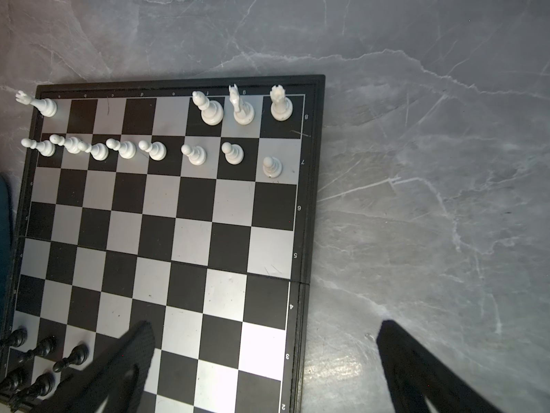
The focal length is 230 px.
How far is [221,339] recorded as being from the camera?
0.635 ft

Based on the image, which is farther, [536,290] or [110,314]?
[110,314]

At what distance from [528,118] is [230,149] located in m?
0.229

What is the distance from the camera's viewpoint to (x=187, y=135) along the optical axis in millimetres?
209

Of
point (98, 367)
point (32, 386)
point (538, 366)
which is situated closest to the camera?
point (98, 367)

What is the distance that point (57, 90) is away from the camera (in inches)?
9.43

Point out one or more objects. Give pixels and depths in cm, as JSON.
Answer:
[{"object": "board", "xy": [156, 221], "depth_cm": 21.0}]

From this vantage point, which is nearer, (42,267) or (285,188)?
(285,188)

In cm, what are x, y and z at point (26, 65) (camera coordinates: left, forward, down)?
(32.2, 28.0, -17.1)

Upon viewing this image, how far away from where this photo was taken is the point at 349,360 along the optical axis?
19.6cm

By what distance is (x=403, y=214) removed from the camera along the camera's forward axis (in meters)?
0.194

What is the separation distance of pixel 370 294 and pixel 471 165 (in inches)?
4.88

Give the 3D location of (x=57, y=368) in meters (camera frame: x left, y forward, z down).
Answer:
(0.187, 0.193, 0.130)

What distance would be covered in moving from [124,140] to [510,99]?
1.094ft

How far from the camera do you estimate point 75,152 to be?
22.9 centimetres

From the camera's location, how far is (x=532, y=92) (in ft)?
0.602

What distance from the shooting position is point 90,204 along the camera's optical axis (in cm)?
22.4

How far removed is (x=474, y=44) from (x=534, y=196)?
120 millimetres
